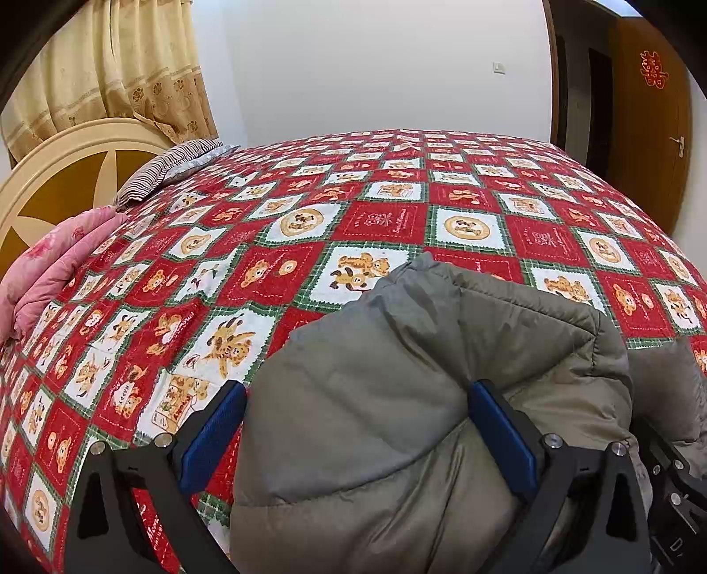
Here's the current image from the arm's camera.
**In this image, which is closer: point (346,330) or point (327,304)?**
Point (346,330).

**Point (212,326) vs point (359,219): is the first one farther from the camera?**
No.

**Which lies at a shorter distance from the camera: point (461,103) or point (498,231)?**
Point (498,231).

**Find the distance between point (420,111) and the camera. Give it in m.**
1.455 m.

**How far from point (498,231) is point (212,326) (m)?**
0.301 m.

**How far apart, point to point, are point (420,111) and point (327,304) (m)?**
1.857 m.

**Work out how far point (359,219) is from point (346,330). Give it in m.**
0.215 m.

